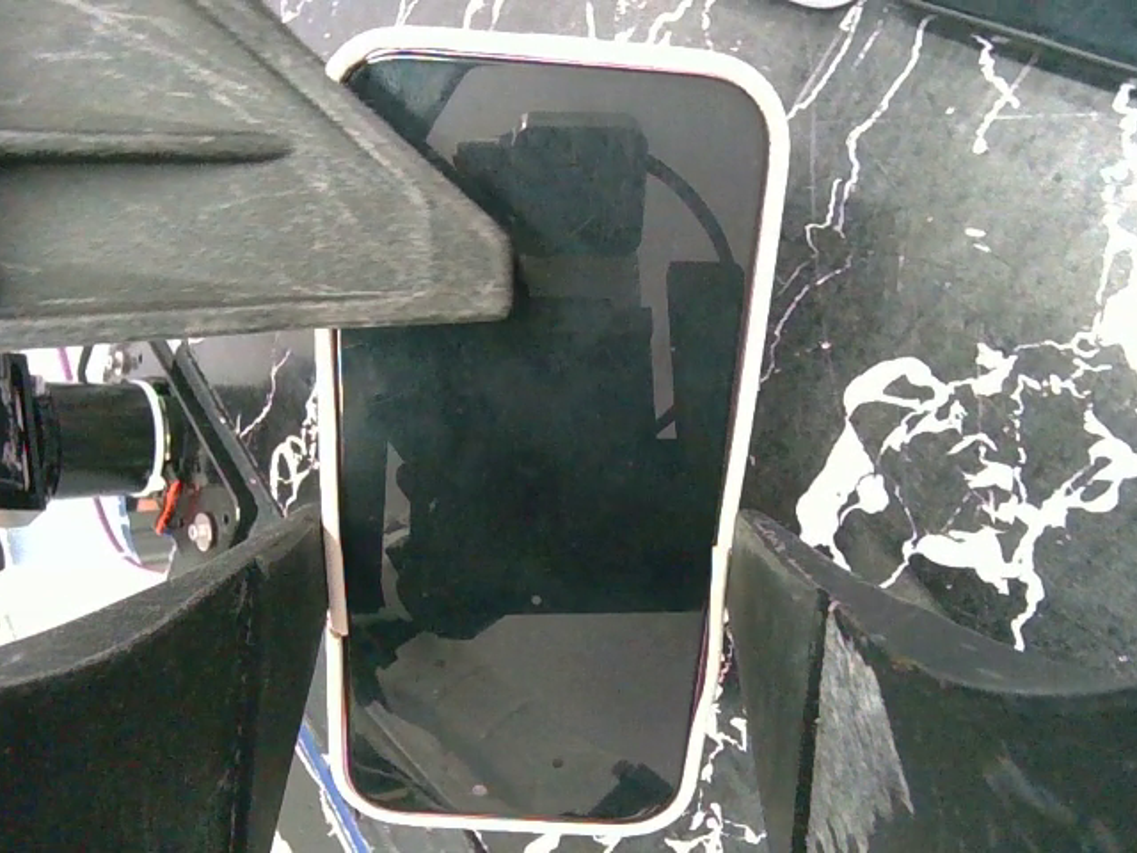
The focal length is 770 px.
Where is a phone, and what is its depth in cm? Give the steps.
Position in the image: (533, 436)
Opposite edges: (319, 423), (749, 441)
Apparent span = √((749 − 319)² + (441 − 423)²) = 430 px
Physical span ≈ 7.2 cm
Depth = focal length × physical span ÷ apparent span = 770 × 7.2 ÷ 430 = 12.9 cm
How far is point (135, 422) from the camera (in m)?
0.402
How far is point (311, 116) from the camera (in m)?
0.099
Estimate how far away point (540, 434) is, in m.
0.128
